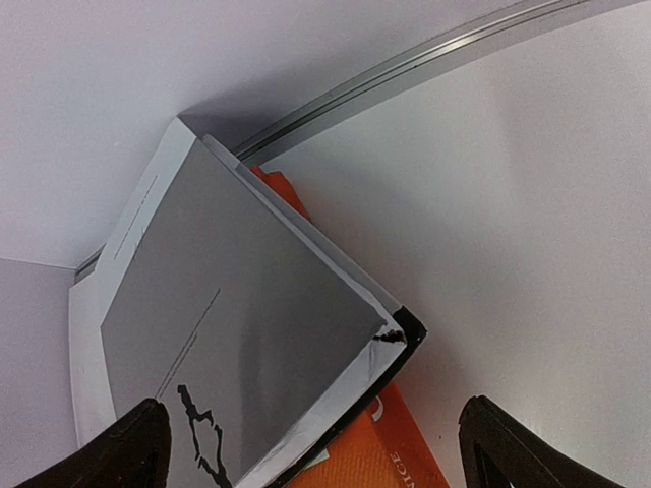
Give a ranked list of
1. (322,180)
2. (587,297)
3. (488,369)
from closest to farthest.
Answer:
(587,297), (488,369), (322,180)

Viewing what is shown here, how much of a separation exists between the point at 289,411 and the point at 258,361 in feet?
0.073

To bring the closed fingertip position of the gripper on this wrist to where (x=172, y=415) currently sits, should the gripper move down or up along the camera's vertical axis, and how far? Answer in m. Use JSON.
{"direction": "down", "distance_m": 0.031}

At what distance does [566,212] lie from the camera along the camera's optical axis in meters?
0.140

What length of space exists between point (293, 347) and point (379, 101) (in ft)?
0.595

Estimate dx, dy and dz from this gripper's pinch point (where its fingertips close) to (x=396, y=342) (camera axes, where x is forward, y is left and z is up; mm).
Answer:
(9, -22, 21)

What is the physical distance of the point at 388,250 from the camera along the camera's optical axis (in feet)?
0.660

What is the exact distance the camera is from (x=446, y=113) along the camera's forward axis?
0.189 metres

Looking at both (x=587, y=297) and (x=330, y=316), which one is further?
(x=587, y=297)

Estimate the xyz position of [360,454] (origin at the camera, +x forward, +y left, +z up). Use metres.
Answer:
(0.119, -0.016, -0.082)

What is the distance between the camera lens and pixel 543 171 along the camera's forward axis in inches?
5.88

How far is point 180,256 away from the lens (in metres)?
0.179

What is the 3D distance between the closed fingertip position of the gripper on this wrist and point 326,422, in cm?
1.7

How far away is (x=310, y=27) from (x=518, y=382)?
24.8cm

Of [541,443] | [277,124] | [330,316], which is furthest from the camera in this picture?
[277,124]

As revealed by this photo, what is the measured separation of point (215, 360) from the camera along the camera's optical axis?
135 millimetres

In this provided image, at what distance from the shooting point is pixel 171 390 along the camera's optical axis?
15.0cm

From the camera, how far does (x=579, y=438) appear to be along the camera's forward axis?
115mm

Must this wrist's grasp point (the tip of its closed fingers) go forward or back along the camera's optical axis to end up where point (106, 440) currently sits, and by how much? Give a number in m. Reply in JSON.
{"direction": "back", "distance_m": 0.030}

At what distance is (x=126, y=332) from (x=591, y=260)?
0.270 metres

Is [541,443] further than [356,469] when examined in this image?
No

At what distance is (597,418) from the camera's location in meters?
0.112

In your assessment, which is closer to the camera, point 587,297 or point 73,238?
point 587,297

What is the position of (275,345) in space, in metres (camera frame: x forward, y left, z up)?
(0.116, 0.015, -0.034)

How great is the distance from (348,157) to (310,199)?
4.0cm

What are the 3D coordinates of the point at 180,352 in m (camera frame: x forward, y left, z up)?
(0.153, 0.066, -0.051)

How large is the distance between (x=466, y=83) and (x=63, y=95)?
308 mm
